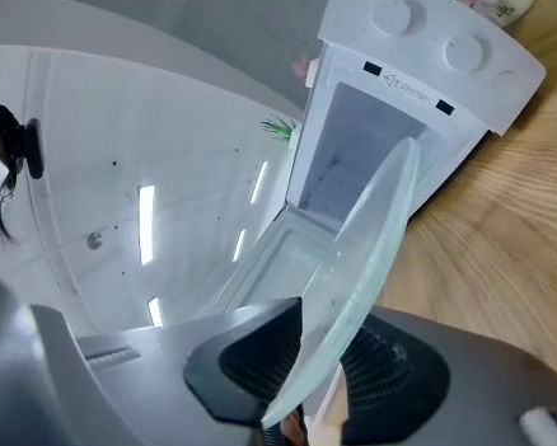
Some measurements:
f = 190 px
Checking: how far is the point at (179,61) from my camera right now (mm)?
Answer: 954 mm.
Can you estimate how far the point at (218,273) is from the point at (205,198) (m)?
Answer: 2.520 m.
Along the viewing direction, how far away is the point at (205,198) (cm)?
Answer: 430.7 cm.
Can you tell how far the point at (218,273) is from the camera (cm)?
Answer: 578.8 cm.
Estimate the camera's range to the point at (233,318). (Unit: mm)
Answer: 84 mm.
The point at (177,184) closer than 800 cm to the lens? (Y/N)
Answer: Y.
